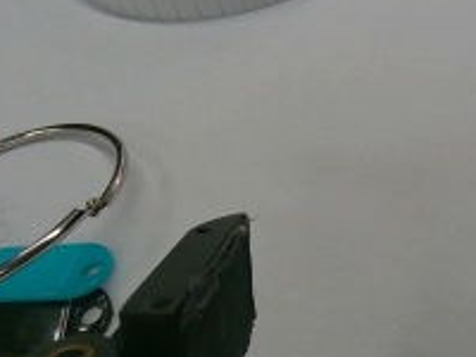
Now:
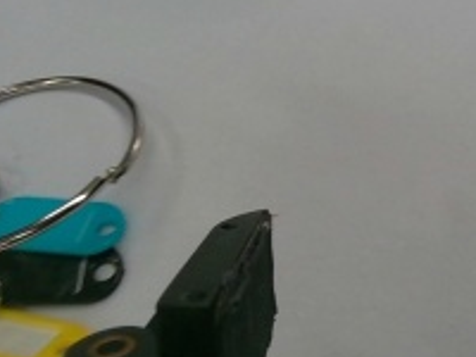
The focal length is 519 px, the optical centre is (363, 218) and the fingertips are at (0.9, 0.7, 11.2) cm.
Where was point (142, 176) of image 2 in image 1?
[129, 213]
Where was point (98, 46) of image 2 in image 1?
[83, 95]
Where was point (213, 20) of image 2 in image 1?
[197, 56]
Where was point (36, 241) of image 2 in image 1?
[16, 286]
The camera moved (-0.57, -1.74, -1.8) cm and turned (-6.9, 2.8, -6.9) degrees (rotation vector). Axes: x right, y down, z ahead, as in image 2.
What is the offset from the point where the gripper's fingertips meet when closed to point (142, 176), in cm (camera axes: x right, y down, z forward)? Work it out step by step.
Match in image 1: (129, 213)
Lens distortion: small
Corrected for the turn = (129, 213) rotated by (6.9, -2.8, 6.9) degrees = (101, 119)
Disparity in y = 119 - 176 = -57 px
Pixels from centre = 119 - 218 = -99 px
Depth = (focal length * move down - pixels from centre * move ahead) / disparity = (519 * (-1.74) - (-99) * (-1.8)) / (-57) = (-903.06 - 178.2) / (-57) = -1081.26 / (-57) = 19.0 cm
Right of the camera = (x - centre x) * depth / focal length = (142 - 363) * 19.0 / 519 = -8.1 cm
Down from the camera = (y - centre y) * depth / focal length = (176 - 218) * 19.0 / 519 = -1.5 cm
Offset = (right, down, depth) - fingertips = (-8.1, -1.5, 19.0) - (0.9, 0.7, 11.2) = (-9.0, -2.2, 7.8) cm
Between the fingers? no
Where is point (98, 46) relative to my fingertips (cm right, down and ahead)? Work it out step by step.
Match in image 1: (83, 95)
Lens distortion: small
Corrected for the turn = (83, 95) rotated by (6.9, -2.8, 6.9) degrees = (59, -15)
Disparity in y = -15 - 46 = -61 px
Pixels from centre = -15 - 218 = -233 px
Depth = (focal length * move down - pixels from centre * move ahead) / disparity = (519 * (-1.74) - (-233) * (-1.8)) / (-61) = (-903.06 - 419.4) / (-61) = -1322.46 / (-61) = 21.7 cm
Right of the camera = (x - centre x) * depth / focal length = (98 - 363) * 21.7 / 519 = -11.1 cm
Down from the camera = (y - centre y) * depth / focal length = (46 - 218) * 21.7 / 519 = -7.2 cm
Offset = (right, down, depth) - fingertips = (-11.1, -7.2, 21.7) - (0.9, 0.7, 11.2) = (-12.0, -7.9, 10.5) cm
Between the fingers? no
